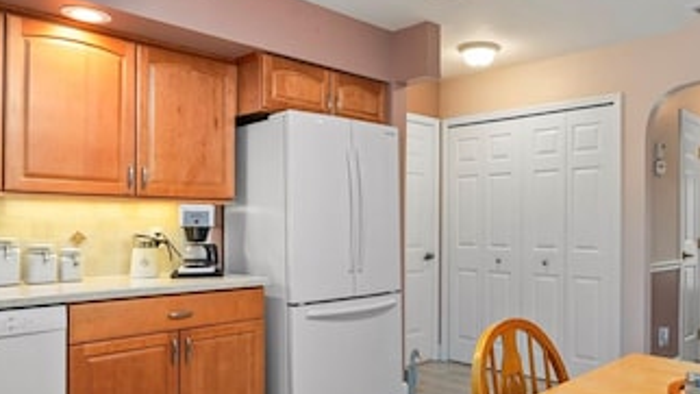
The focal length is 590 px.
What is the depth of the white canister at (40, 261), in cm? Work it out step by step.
Edge pixels: (40, 244), (40, 284)
Real span: about 18.3 cm
Span in pixels = 284 - 244 = 40 px
Depth = focal length * real span / span in pixels = 590 * 18.3 / 40 = 269.9 cm
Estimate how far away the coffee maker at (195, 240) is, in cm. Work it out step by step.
Edge pixels: (198, 203), (198, 277)
Real span: about 39.2 cm
Span in pixels = 277 - 203 = 74 px
Depth = focal length * real span / span in pixels = 590 * 39.2 / 74 = 312.5 cm
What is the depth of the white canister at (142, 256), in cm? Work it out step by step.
Edge pixels: (144, 234), (143, 279)
Real span: about 23.1 cm
Span in pixels = sqrt((144 - 143)^2 + (279 - 234)^2) = 45 px
Depth = focal length * real span / span in pixels = 590 * 23.1 / 45 = 302.9 cm
